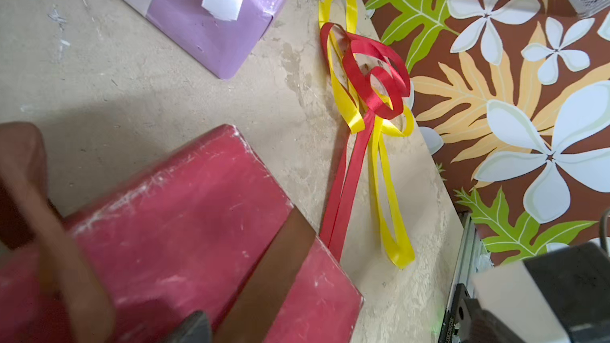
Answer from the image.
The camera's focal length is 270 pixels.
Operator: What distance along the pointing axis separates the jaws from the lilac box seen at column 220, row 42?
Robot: around 15.1 centimeters
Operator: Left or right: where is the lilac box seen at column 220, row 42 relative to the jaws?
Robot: left
